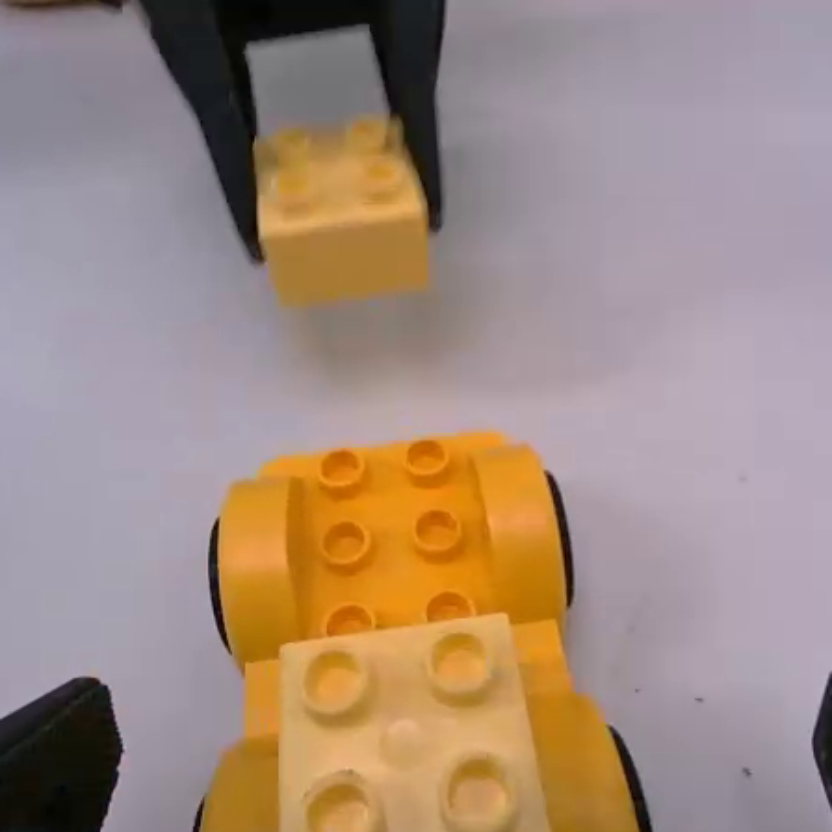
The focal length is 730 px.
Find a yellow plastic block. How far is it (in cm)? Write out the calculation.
Position in the image: (342, 212)
Edges: (259, 223), (425, 198)
Size in pixels = √((425 − 259)² + (223 − 198)²) = 168 px
Actual size ≈ 3.3 cm
Depth = focal length × actual size / size in pixels = 730 × 3.3 / 168 = 14.3 cm
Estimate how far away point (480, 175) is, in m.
0.24
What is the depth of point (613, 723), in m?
0.13
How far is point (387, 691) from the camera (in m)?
0.10
